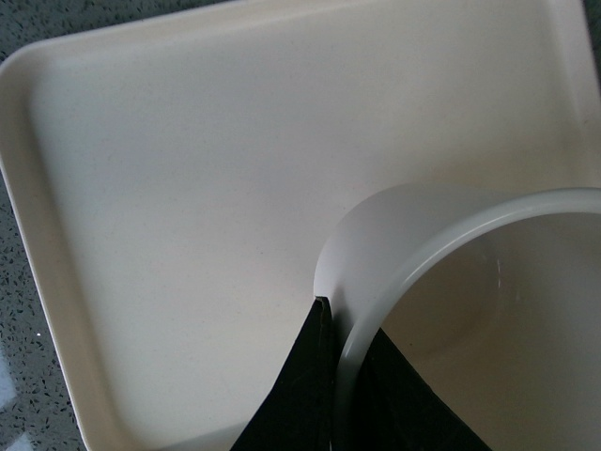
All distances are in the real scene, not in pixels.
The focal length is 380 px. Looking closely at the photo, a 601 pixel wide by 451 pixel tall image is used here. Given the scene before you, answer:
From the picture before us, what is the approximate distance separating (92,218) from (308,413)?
0.173 meters

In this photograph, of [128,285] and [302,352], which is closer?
[302,352]

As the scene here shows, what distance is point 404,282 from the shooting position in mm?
68

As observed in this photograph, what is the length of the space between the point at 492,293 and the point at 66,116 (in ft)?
0.728

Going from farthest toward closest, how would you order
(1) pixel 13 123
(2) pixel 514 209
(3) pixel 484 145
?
(3) pixel 484 145 → (1) pixel 13 123 → (2) pixel 514 209

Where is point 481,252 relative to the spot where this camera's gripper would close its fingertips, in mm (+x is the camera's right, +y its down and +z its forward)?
(71, -12, 62)

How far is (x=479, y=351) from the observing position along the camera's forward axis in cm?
15.5

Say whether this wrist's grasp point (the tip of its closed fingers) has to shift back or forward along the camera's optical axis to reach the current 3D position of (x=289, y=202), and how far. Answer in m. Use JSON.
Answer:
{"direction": "forward", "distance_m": 0.099}

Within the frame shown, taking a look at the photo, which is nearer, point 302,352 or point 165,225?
point 302,352

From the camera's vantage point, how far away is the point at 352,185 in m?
0.203

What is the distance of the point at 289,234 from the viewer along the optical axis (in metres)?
0.201

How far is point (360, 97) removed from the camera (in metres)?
0.203

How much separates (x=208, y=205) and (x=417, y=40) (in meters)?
0.146

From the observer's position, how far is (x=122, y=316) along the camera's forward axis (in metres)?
0.193

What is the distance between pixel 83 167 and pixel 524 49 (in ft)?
0.821

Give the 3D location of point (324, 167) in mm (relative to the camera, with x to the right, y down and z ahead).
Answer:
(13, -34, 202)

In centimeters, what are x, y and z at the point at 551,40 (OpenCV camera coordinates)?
(14.4, -10.9, 21.3)

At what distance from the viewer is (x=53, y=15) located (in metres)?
0.187

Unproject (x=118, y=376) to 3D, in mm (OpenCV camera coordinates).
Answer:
(-94, 75, 193)

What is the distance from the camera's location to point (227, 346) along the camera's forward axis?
19.8cm

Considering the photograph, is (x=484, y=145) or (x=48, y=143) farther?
(x=484, y=145)

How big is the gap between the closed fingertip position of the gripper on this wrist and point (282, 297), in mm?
102

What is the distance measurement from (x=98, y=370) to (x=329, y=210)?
14.5 cm

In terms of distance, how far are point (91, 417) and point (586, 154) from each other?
30.3 centimetres

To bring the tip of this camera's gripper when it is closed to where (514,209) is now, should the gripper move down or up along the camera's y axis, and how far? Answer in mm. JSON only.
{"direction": "up", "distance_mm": 25}

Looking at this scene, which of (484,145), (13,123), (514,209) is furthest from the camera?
(484,145)

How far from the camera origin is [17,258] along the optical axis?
7.38 inches
